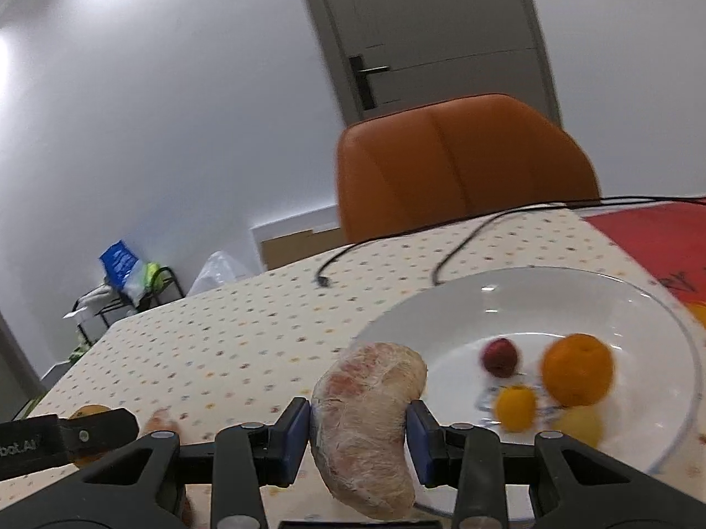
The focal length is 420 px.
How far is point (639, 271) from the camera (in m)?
0.29
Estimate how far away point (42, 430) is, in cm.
10.8
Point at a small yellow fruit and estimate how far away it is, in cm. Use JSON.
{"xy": [515, 403], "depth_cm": 19.5}
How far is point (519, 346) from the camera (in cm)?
26.0
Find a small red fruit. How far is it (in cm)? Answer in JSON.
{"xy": [501, 359], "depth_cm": 23.4}
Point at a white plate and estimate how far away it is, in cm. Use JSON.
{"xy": [531, 306], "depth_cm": 27.2}
